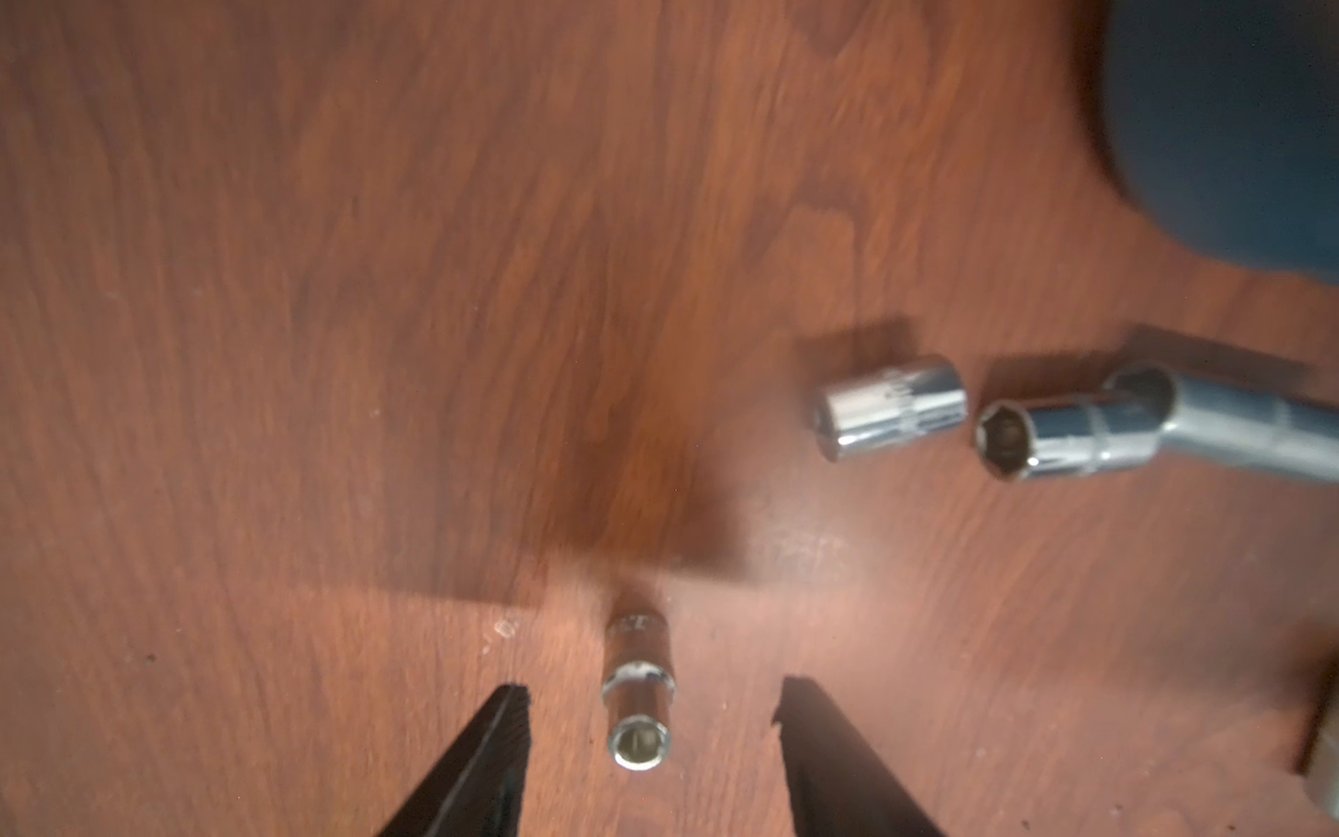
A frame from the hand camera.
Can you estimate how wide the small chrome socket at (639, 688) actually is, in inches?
about 0.6 inches
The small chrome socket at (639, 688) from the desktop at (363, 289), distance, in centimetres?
about 9.6 centimetres
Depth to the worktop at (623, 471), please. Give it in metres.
about 0.107 metres
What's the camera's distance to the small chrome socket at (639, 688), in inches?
about 4.0 inches
